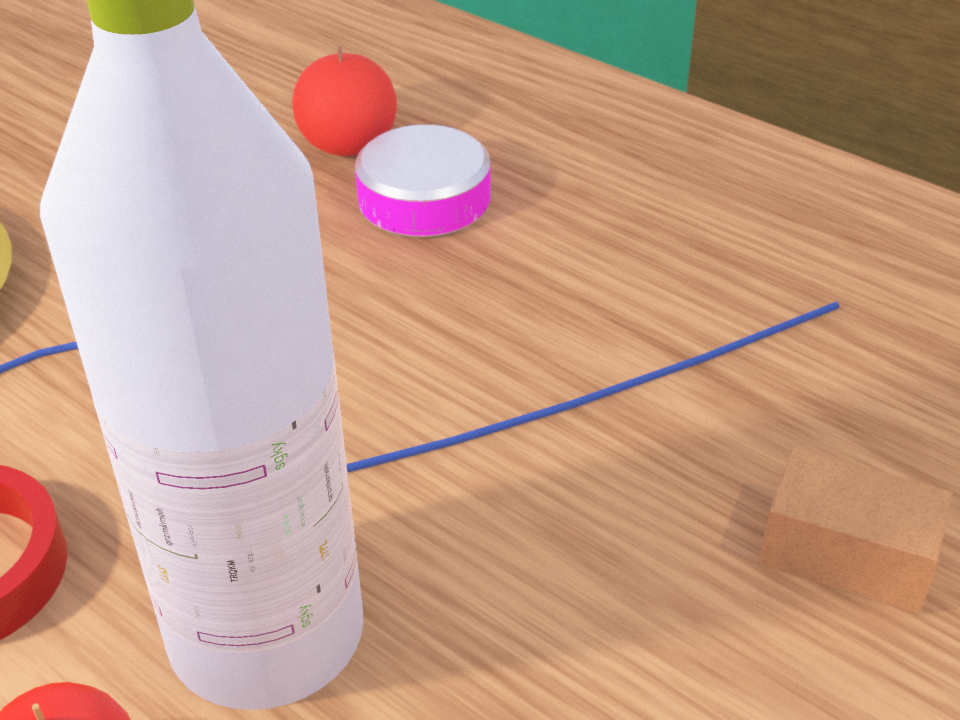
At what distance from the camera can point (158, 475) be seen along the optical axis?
1.457ft

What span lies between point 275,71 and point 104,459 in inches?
15.98

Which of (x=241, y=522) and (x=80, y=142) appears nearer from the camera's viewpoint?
(x=80, y=142)

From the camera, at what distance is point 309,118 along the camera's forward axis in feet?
2.705

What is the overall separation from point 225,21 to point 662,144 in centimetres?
37.9

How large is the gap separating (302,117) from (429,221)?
125mm

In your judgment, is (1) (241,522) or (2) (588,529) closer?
(1) (241,522)

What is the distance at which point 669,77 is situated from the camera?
2663 mm

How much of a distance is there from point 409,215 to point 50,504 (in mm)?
286

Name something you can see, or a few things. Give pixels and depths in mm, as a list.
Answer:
- can (423, 181): 773 mm

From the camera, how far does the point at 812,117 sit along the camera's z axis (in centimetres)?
230.6

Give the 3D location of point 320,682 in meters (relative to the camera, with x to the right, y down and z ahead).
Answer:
(-0.068, 0.137, 0.540)

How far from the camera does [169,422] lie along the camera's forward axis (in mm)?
424

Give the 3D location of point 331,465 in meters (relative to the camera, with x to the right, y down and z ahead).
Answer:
(-0.056, 0.040, 0.479)

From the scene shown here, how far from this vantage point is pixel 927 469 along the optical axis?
0.636m

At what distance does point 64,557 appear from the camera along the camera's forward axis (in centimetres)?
59.4

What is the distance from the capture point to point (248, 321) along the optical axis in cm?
40.5

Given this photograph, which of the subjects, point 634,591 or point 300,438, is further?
point 634,591
